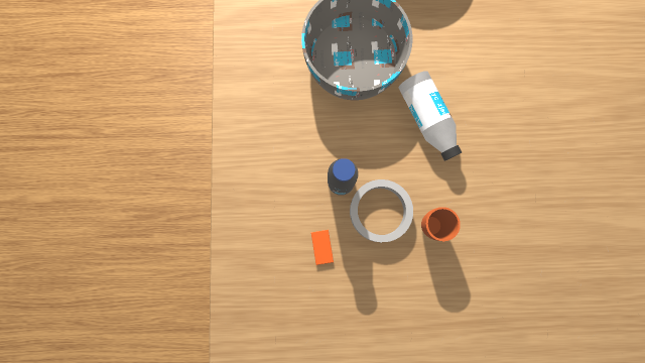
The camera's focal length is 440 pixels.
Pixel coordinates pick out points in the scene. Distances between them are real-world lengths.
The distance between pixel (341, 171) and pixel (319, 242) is 154 mm.
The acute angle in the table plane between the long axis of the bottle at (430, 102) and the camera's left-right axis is 65°.
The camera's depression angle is 82°.
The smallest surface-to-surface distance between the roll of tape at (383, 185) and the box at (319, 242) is 40 mm.
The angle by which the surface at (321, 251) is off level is 0°.
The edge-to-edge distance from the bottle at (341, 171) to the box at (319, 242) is 58 mm.
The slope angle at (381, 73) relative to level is 0°.
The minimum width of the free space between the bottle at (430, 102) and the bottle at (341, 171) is 127 mm.
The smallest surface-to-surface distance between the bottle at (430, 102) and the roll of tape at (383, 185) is 78 mm.
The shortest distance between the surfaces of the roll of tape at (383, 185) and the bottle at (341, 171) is 8 mm.
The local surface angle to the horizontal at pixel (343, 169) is 0°.
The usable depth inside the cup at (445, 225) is 68 mm.
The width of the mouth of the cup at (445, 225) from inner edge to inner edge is 44 mm.
